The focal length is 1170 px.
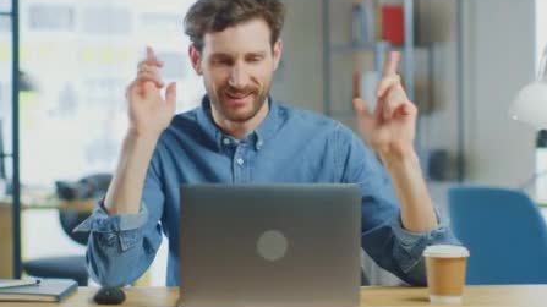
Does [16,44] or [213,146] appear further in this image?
[16,44]

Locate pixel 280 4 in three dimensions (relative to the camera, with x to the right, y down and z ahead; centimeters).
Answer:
(2, -35, 271)

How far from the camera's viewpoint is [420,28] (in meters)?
8.15

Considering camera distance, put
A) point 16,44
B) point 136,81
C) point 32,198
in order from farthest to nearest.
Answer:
point 32,198 > point 16,44 > point 136,81

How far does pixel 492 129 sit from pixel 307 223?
561 centimetres

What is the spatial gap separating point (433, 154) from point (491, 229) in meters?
3.09

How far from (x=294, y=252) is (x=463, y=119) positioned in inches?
232

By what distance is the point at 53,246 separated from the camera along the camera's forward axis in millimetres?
7605

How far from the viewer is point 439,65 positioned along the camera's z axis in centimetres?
801

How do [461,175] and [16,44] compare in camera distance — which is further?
[461,175]

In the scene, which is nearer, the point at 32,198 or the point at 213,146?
the point at 213,146

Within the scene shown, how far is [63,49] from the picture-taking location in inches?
311

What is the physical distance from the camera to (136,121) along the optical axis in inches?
93.5

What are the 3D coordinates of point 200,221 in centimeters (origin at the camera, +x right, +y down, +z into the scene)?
(-13, 12, 211)

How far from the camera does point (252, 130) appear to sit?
267 centimetres

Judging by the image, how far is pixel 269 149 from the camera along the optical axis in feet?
8.74

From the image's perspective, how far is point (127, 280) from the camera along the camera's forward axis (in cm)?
246

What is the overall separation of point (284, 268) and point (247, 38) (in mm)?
680

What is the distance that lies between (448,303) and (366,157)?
0.55 m

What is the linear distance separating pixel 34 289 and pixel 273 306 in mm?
519

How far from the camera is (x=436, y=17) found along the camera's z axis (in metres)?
8.06

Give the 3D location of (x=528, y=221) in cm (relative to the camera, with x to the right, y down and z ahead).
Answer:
(100, 27, 463)

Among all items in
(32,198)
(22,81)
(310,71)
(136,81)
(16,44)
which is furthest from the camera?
(310,71)
